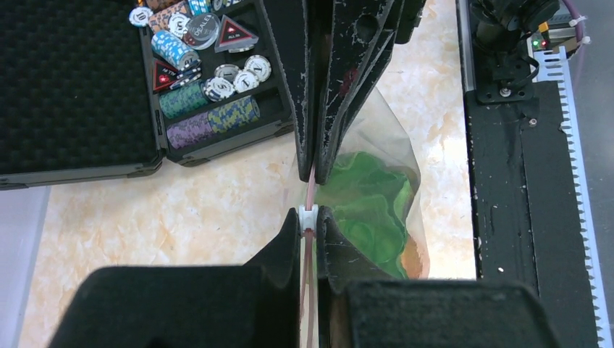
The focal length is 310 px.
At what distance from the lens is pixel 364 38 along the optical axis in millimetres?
107

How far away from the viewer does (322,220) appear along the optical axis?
4.96 inches

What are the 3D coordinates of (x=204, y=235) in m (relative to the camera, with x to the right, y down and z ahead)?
(-0.165, 0.095, 0.480)

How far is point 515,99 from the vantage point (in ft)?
1.362

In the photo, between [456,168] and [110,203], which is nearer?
[456,168]

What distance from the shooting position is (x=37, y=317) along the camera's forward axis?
0.512 meters

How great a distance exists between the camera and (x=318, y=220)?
0.127 meters

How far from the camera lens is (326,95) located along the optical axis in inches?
4.91

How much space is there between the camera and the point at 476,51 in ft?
1.444

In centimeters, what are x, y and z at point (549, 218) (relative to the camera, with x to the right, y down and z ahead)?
(29.3, 5.5, 38.2)

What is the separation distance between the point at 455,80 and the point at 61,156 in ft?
1.835

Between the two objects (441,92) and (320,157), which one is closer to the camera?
(320,157)

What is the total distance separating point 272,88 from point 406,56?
0.684 feet

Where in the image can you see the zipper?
(311, 190)

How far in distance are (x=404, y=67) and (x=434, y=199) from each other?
0.200 m

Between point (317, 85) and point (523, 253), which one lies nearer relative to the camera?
point (317, 85)

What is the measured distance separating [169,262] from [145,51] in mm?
345

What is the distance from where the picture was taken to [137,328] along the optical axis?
0.031 meters
